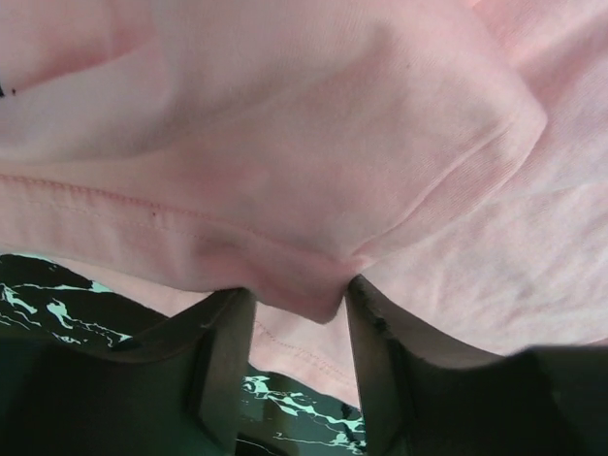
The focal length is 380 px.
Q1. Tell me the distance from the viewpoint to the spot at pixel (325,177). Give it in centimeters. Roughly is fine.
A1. around 11 centimeters

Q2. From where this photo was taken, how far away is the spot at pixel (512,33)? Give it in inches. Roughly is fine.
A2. around 4 inches

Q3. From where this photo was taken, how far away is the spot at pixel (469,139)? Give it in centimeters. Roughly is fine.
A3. around 9 centimeters

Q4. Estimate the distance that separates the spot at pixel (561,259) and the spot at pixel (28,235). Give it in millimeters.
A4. around 181 millimeters

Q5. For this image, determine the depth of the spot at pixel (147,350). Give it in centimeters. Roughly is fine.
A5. around 7 centimeters

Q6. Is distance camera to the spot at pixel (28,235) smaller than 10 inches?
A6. yes

